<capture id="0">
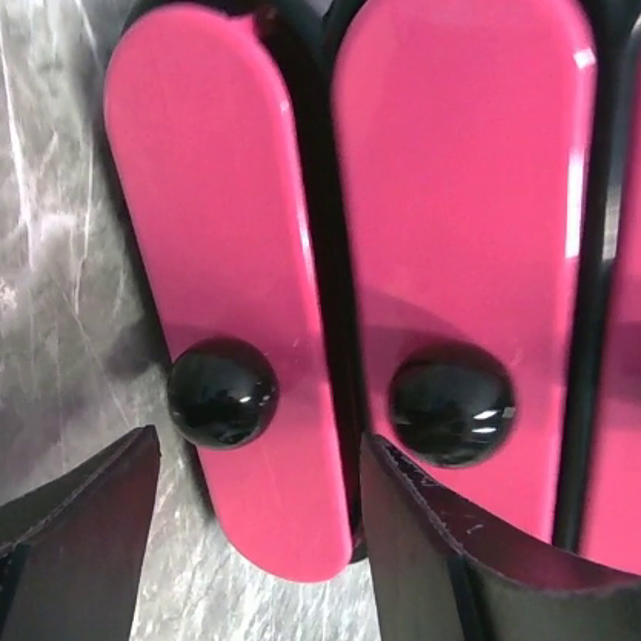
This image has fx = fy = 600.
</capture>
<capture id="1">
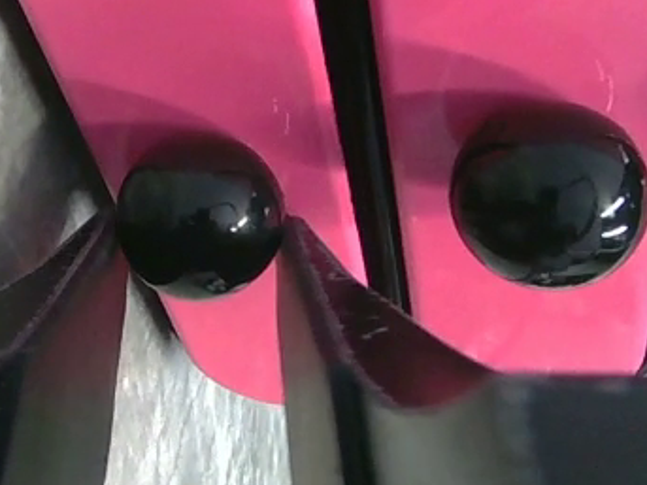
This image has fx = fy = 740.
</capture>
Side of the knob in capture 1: left.
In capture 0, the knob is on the left.
